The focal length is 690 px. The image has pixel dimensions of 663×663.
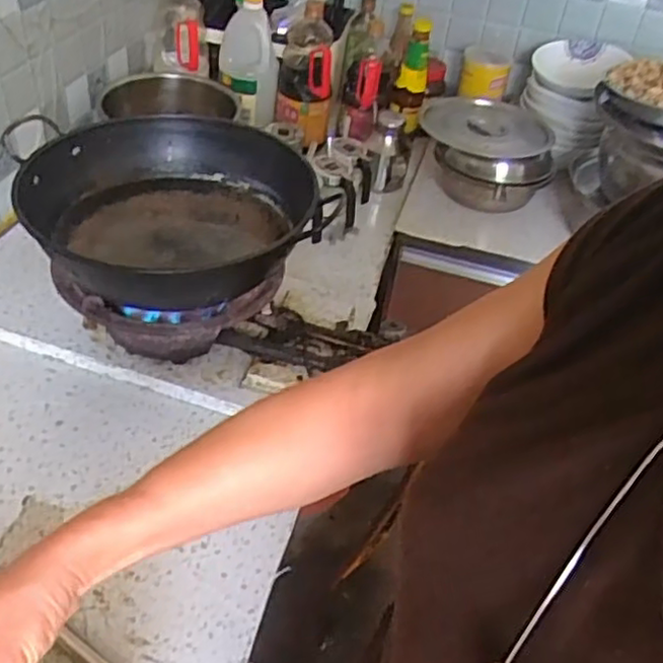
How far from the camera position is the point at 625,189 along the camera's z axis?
1.115 metres

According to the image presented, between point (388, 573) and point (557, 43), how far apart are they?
113.0cm

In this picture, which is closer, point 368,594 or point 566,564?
point 566,564

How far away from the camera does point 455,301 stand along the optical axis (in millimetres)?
1541

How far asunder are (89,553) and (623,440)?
1.086 ft

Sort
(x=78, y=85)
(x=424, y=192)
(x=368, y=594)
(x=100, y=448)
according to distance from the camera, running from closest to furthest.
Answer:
(x=100, y=448), (x=78, y=85), (x=424, y=192), (x=368, y=594)

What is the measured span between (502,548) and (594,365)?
0.086 metres

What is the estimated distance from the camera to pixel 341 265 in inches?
46.47

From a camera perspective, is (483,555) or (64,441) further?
(64,441)

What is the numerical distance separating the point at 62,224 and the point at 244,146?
25.9cm

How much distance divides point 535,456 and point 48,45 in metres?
1.059

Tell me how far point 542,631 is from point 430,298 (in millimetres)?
1293

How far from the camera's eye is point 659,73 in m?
1.075

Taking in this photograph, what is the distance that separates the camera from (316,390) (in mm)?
479

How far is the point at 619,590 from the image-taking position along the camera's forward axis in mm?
229

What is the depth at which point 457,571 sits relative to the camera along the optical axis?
0.307 metres

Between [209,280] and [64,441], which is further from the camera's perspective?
[64,441]

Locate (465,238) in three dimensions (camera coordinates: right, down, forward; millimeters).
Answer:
(241, -167, 1248)

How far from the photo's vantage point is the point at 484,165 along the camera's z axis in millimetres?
1208

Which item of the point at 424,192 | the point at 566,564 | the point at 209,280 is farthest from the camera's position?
the point at 424,192

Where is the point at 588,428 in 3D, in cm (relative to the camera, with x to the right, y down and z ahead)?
(10.2, 3.8, 27.7)

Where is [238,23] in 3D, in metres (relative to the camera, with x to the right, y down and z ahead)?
(-0.167, -0.552, 1.236)

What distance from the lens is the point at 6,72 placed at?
100.1 cm
